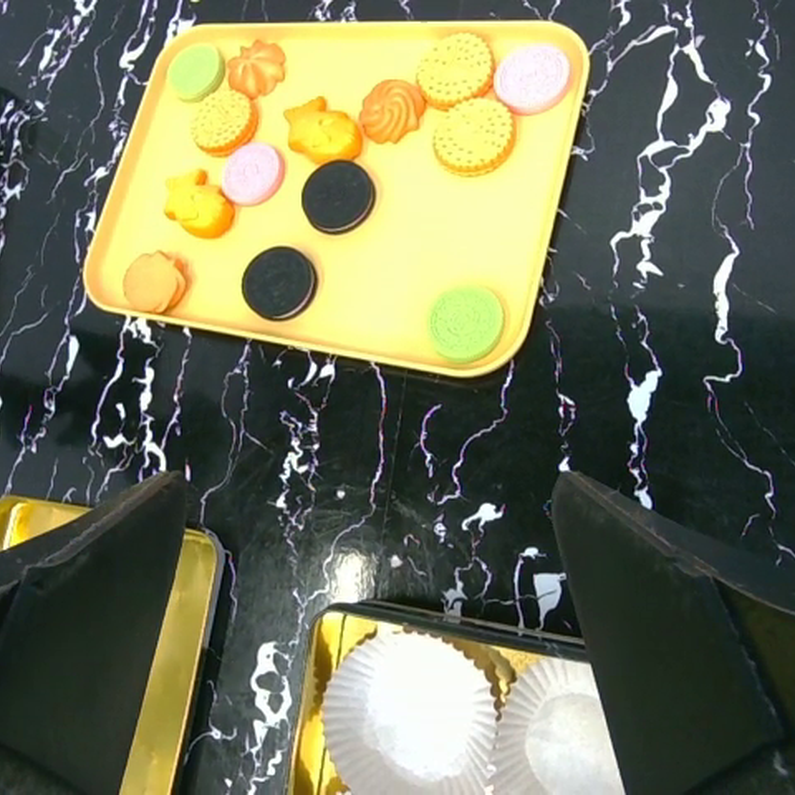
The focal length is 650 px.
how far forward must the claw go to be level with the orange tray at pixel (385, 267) 232 mm
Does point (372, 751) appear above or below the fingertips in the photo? below
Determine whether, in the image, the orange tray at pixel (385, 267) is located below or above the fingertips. above
